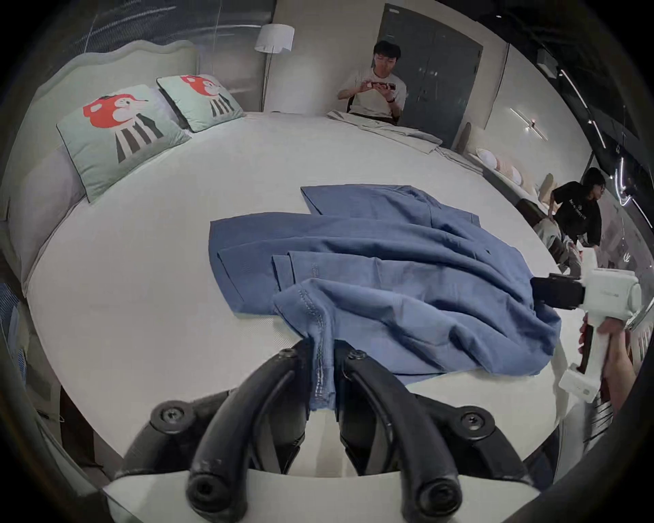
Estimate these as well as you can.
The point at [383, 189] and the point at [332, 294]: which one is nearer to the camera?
the point at [332, 294]
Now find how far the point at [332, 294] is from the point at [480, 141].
About 325.2cm, straight-line.
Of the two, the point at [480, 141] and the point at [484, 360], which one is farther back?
The point at [480, 141] is the more distant one.
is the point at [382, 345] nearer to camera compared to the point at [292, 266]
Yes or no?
Yes
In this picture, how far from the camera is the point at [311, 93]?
It's roughly 187.3cm from the lens.
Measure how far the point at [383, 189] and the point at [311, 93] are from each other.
Straight line: 255.9cm.
